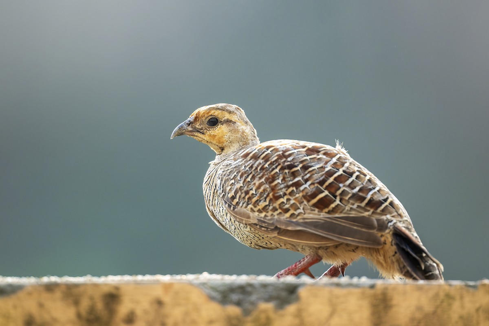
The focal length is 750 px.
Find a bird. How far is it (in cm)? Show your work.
Position in the image: (303, 201)
Opposite edges: (174, 130), (442, 275)
Size in the image = sqrt((442 - 174)**2 + (275 - 130)**2) = 305 px
Physical size ~ 27.0 cm
Depth = focal length * physical size / size in the image = 750 * 27.0 / 305 = 66.4 cm
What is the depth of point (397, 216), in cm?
62.6
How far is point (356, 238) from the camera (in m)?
0.611
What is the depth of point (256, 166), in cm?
70.7
